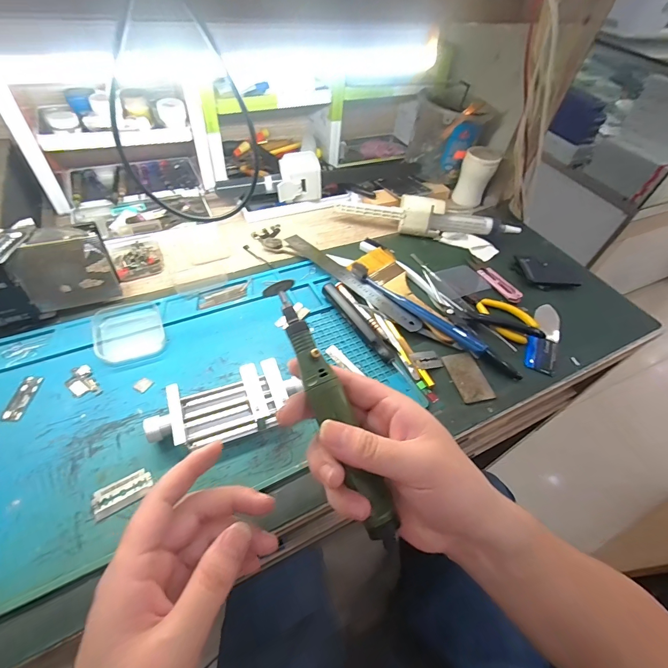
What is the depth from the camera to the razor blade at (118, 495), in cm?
28.1
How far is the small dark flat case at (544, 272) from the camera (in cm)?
51.0
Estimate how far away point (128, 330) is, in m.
0.359
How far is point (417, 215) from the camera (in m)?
0.515
